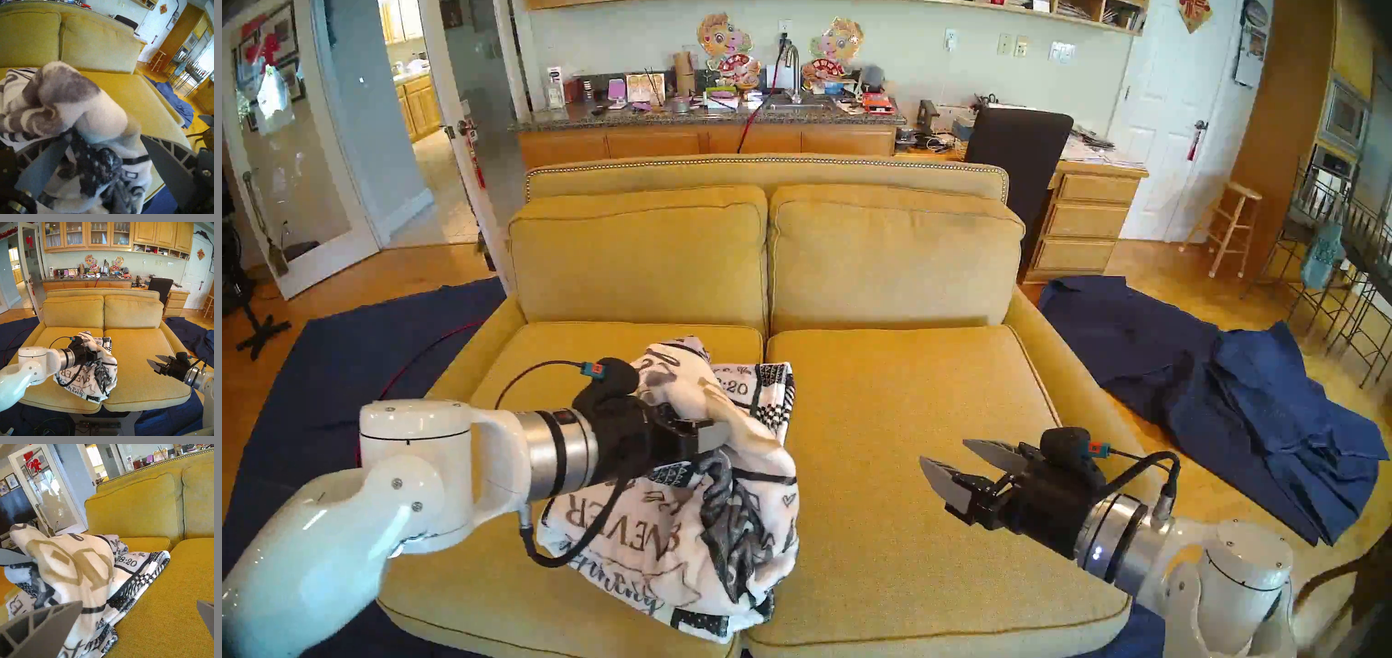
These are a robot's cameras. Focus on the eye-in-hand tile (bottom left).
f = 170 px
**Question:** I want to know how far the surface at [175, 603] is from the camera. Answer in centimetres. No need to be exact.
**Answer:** I'd estimate 35 centimetres.

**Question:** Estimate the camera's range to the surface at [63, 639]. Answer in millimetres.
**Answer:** It's about 95 millimetres away.

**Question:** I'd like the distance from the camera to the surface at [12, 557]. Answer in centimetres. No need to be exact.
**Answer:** Maybe 28 centimetres.

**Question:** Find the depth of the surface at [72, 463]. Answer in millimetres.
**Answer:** About 3348 millimetres.

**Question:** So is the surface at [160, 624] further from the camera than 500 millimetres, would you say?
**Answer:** no

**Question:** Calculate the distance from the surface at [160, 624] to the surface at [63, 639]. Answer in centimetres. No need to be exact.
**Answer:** The distance is about 28 centimetres.

